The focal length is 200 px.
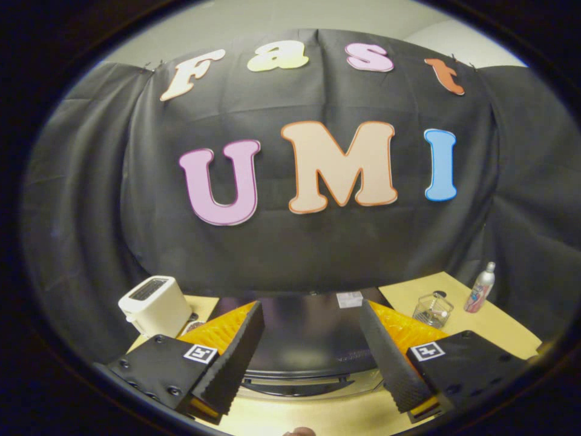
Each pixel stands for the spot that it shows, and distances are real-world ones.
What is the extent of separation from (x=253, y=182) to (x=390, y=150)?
1.470 ft

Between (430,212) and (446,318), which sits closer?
(446,318)

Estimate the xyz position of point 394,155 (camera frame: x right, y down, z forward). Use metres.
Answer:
(0.328, -0.238, 0.546)

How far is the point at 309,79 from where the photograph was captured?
51.1cm

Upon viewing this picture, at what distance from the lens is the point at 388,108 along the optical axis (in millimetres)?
509

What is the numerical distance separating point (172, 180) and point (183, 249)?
0.296m

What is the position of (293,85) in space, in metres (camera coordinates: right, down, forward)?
(-0.010, -0.508, 0.522)

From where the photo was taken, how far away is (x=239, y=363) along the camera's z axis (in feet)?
0.239

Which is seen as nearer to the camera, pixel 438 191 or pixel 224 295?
pixel 438 191

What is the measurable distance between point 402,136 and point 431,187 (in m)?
0.233

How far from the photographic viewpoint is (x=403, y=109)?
503mm

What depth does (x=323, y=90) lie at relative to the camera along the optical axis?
515 millimetres

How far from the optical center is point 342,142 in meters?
0.545

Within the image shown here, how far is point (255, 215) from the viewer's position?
621mm

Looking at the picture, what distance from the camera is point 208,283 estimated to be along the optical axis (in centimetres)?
70.0

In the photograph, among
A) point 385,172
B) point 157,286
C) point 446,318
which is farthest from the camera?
point 385,172

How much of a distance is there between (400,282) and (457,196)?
0.465m
